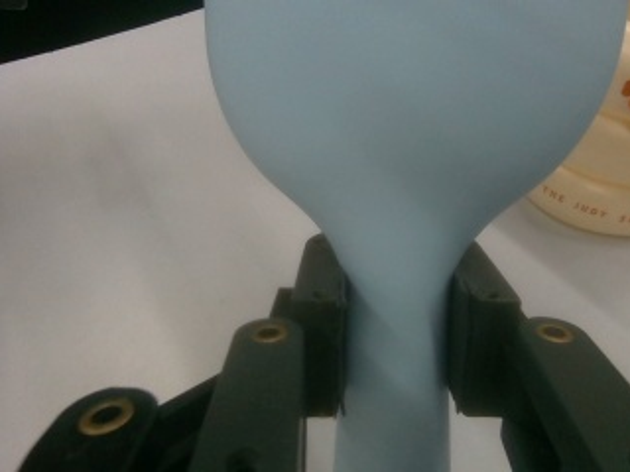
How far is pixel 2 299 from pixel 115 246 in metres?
0.056

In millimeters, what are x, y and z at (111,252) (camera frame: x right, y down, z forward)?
(-108, 9, 238)

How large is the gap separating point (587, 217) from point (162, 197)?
23.2 cm

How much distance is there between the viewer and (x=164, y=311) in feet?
0.691

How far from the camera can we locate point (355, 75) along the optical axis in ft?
0.214

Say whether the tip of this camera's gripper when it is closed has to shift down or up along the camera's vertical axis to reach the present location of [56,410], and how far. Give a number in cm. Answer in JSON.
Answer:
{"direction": "down", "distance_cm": 6.5}

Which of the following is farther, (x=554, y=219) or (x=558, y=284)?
(x=554, y=219)

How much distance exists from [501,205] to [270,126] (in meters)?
0.044

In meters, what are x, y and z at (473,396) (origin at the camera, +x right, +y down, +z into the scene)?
(0.028, 0.028, 0.073)

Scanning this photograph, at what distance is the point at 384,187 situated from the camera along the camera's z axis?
0.073m

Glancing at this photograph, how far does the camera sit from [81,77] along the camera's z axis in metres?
0.363

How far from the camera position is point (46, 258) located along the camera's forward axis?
24.0cm

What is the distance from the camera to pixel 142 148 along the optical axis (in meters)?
0.295

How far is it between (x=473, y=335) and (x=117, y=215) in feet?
0.770

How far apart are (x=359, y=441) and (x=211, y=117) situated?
0.900 ft

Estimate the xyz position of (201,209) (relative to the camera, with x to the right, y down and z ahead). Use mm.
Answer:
(-64, -15, 253)

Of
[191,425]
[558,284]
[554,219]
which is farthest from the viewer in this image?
[554,219]

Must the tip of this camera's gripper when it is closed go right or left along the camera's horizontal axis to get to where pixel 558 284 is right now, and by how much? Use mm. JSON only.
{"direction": "right", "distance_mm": 97}

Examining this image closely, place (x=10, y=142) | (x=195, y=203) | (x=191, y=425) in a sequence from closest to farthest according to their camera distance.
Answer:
(x=191, y=425)
(x=195, y=203)
(x=10, y=142)

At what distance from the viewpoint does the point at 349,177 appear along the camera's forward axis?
73 mm

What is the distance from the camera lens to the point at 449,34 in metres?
0.061

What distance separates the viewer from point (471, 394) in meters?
0.073

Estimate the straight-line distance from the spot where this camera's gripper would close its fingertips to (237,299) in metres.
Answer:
0.116

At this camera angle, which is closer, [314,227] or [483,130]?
[483,130]

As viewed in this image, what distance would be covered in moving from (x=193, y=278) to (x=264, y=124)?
0.546 feet

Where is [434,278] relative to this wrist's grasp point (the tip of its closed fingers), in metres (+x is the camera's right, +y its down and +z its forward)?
(0.004, 0.001, -0.032)

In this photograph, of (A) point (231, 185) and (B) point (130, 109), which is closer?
(A) point (231, 185)
